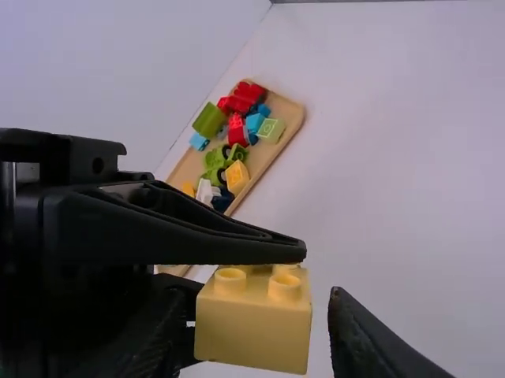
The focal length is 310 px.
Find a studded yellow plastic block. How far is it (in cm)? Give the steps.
Pixel: (252, 327)
Endpoints: (196, 313), (311, 319)
Apparent size = sqrt((311 - 196)^2 + (319 - 313)^2) = 115 px
Physical size ≈ 3.2 cm
Depth = focal length * physical size / apparent size = 310 * 3.2 / 115 = 8.6 cm
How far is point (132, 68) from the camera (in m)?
0.68
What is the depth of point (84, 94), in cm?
66.6
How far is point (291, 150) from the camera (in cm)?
45.7
